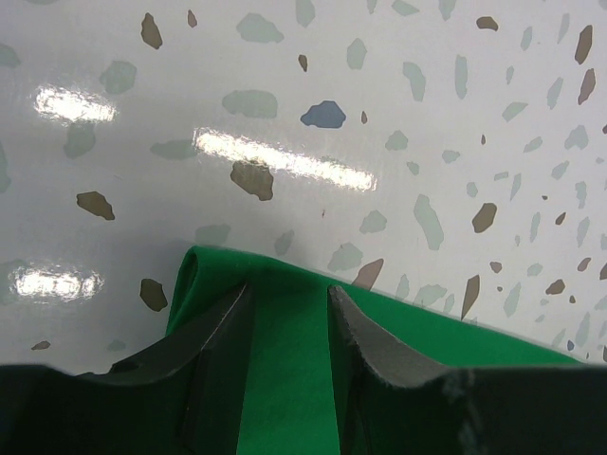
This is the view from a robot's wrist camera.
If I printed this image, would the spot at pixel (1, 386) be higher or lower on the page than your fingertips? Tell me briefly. In the image, the spot at pixel (1, 386) appears lower than the fingertips.
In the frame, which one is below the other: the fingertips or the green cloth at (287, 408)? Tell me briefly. The green cloth at (287, 408) appears below the fingertips in the frame.
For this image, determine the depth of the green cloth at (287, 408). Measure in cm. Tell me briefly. It's roughly 17.6cm from the lens.
